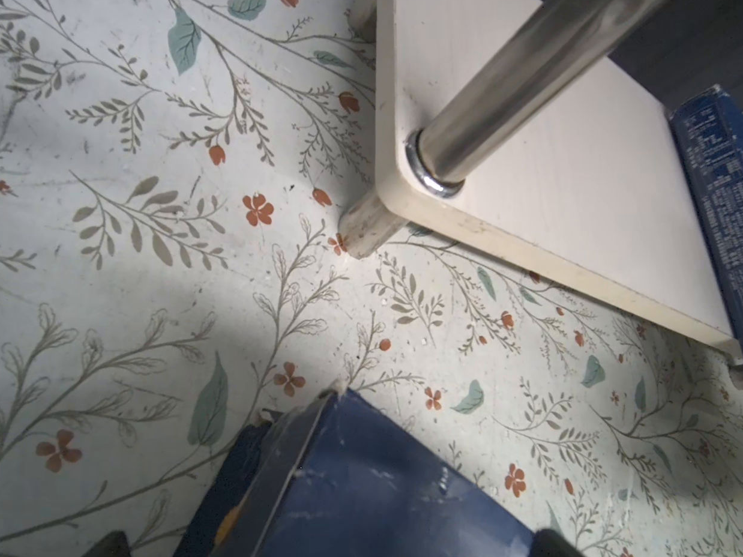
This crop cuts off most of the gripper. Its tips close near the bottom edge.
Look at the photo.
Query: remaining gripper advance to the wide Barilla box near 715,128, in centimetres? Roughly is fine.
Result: That'd be 27 cm.
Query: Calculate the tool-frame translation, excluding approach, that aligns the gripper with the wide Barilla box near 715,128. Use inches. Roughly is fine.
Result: The gripper should go 12 in right and 3 in up.
